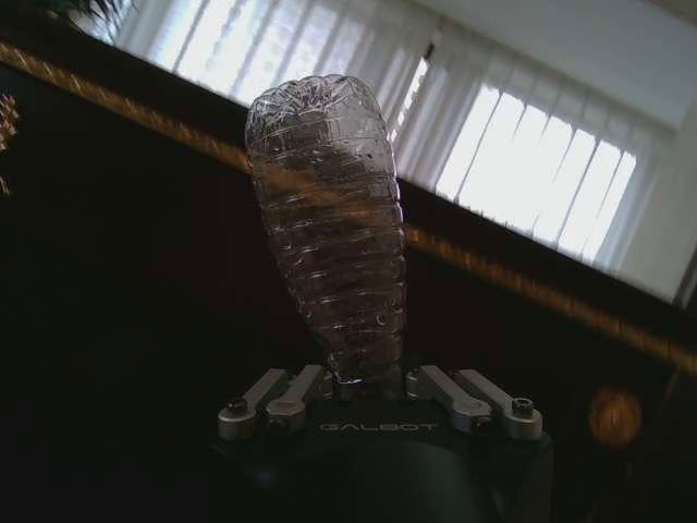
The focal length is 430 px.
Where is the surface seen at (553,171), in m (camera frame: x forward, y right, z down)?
(2.017, 1.006, -0.436)

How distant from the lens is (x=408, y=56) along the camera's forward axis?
1.970 meters

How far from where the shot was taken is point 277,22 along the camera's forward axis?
2.000 m

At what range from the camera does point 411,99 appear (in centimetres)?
197.1

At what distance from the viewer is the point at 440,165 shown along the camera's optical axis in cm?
195.4

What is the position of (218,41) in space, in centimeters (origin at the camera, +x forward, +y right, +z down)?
(199.1, -58.4, -104.0)

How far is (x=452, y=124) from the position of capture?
6.451ft

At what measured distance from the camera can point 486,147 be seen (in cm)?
198.6

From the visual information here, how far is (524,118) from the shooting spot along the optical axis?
2.010 m

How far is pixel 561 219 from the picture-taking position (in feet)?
6.579

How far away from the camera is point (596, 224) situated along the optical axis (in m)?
2.005

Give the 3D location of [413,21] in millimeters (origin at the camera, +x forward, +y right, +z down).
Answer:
(1969, 329, -1125)
